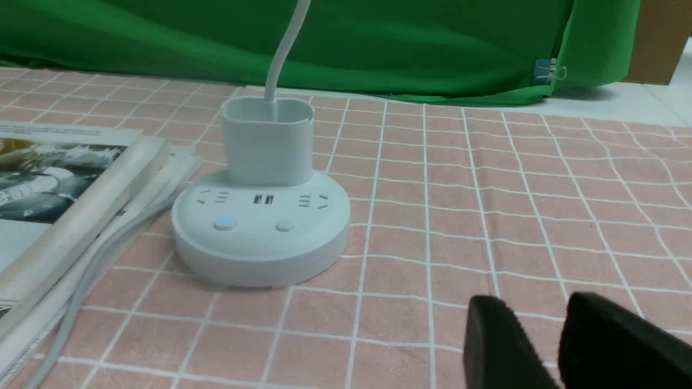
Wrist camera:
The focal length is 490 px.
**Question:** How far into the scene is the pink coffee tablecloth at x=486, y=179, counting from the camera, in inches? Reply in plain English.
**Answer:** The camera sees the pink coffee tablecloth at x=486, y=179 at a depth of 18.8 inches.

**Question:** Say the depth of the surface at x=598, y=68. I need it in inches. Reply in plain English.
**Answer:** From where the picture was taken, the surface at x=598, y=68 is about 24.6 inches away.

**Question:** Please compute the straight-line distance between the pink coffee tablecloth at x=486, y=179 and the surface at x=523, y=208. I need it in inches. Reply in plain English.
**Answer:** The estimated distance from the surface at x=523, y=208 to the pink coffee tablecloth at x=486, y=179 is 2.0 inches.

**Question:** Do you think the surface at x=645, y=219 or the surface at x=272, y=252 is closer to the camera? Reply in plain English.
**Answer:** Comparing the surface at x=645, y=219 and the surface at x=272, y=252, the smaller distance from the camera belongs to the surface at x=272, y=252.

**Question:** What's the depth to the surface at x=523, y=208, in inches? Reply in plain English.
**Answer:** Relative to the camera, the surface at x=523, y=208 sits at a depth of 17.3 inches.

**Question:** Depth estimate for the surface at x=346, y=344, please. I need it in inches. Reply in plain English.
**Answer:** By my estimate, the surface at x=346, y=344 is 11.9 inches from the camera.

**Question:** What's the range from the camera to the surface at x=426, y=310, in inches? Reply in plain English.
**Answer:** The scene depth at the surface at x=426, y=310 is 13.0 inches.

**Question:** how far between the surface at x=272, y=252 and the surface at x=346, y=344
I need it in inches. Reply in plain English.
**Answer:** The straight-line distance between the surface at x=272, y=252 and the surface at x=346, y=344 is 3.1 inches.

